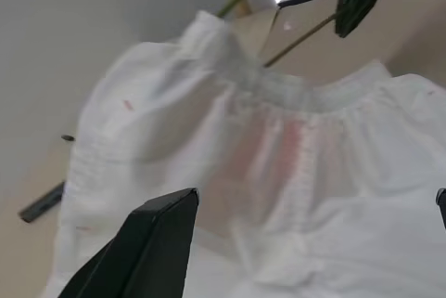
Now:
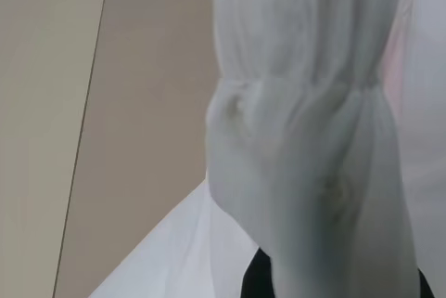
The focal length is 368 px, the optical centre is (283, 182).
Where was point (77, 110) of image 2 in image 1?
hidden
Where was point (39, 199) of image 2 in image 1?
hidden
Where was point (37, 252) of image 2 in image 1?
hidden
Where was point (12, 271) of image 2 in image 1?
out of view
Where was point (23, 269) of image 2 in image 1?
out of view
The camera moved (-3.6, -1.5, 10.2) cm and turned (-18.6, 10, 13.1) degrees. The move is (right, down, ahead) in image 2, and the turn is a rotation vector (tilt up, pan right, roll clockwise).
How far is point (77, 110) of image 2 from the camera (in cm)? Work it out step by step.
In image 1: hidden, so can't triangulate
Estimated depth ≈ 30.9 cm
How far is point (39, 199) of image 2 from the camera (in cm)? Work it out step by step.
In image 1: hidden, so can't triangulate
Estimated depth ≈ 29.1 cm
